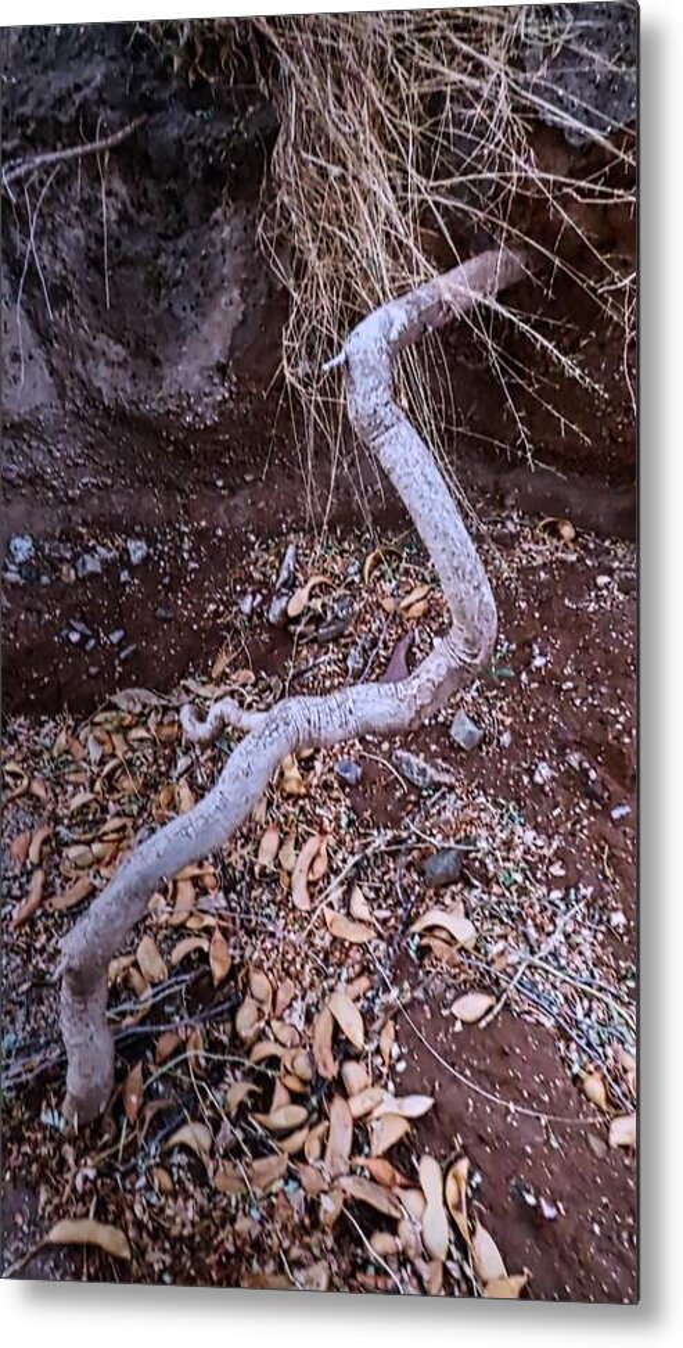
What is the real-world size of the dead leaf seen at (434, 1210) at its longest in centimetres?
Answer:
7 cm
